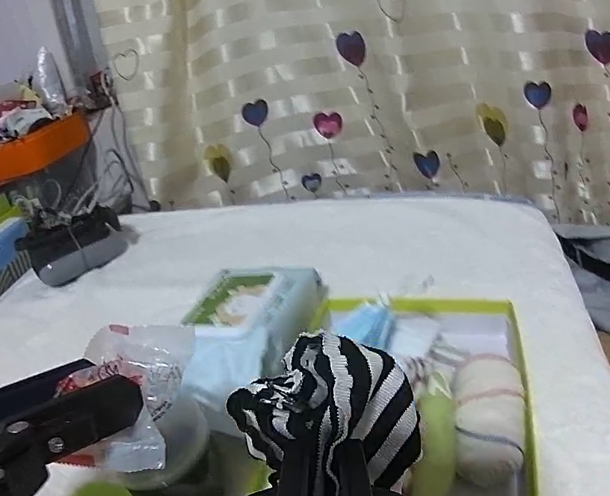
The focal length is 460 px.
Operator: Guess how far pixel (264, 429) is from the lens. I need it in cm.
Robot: 11.5
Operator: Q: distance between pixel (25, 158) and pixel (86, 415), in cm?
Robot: 87.3
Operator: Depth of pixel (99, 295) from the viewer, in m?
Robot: 0.536
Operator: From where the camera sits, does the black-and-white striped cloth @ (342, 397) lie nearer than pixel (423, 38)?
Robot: yes
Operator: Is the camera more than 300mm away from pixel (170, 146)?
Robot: yes
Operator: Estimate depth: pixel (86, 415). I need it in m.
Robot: 0.126
